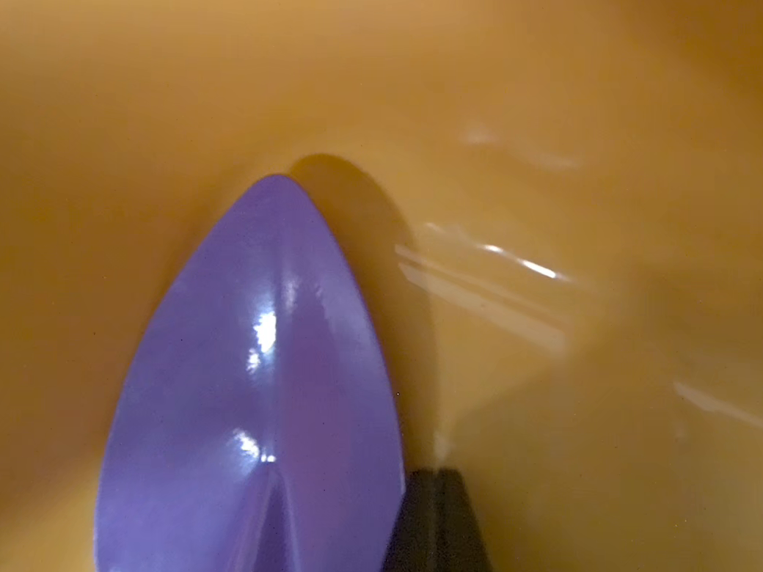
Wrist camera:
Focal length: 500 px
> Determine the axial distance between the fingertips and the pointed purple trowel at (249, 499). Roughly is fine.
1 cm
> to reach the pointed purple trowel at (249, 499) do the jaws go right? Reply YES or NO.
NO
